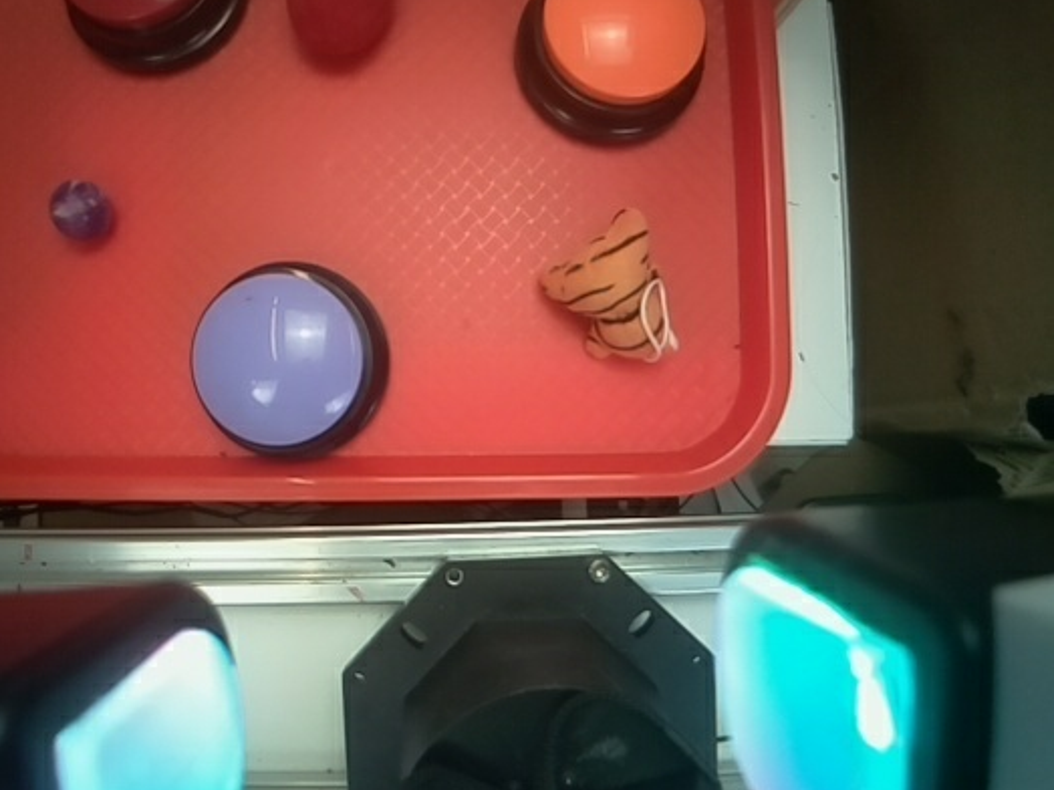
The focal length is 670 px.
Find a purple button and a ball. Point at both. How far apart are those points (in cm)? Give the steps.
Purple button: pixel (281, 357), depth ~ 26.2 cm
Ball: pixel (81, 208), depth ~ 27.4 cm
Difference in the image plane ~ 11.1 cm
Depth difference = 27.4 - 26.2 = 1.2 cm
Straight-line distance = sqrt(difference in the image plane**2 + depth difference**2) = sqrt(11.1**2 + 1.2**2) = 11.2 cm
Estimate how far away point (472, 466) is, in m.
0.290
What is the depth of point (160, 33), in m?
0.278
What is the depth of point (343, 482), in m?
0.282
